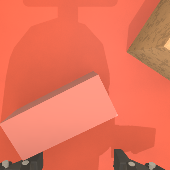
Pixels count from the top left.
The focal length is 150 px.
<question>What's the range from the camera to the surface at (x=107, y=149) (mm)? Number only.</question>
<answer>141</answer>
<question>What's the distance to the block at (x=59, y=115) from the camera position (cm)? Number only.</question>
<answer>10.1</answer>
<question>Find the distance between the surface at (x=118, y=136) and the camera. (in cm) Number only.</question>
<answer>14.0</answer>
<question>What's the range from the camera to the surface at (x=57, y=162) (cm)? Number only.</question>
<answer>14.1</answer>
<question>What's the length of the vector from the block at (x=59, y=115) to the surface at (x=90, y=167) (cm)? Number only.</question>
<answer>7.6</answer>
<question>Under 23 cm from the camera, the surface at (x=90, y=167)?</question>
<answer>yes</answer>
